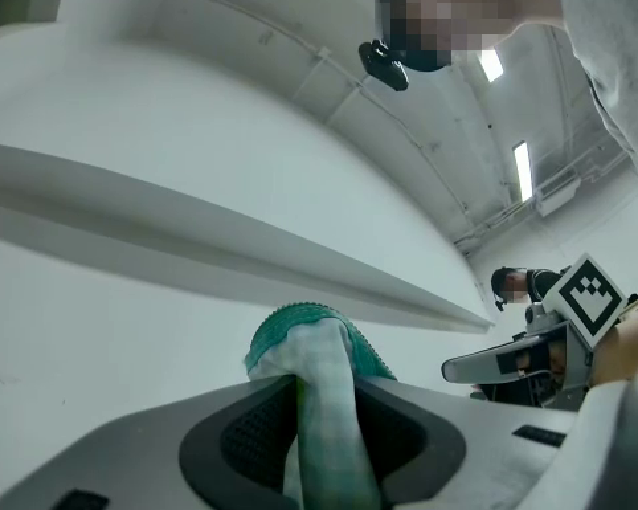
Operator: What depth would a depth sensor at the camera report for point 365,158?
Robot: 6.3 ft
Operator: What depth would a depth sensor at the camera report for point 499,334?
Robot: 9.7 ft
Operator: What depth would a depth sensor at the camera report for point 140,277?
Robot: 1.2 ft
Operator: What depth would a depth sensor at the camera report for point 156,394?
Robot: 0.9 ft
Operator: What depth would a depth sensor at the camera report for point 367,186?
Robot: 4.4 ft
